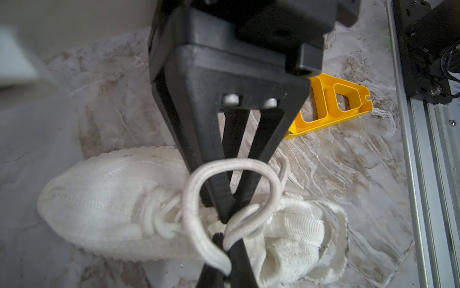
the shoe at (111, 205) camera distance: 11.3 centimeters
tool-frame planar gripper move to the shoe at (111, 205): left: 8.1 centimeters, up: 0.4 centimeters
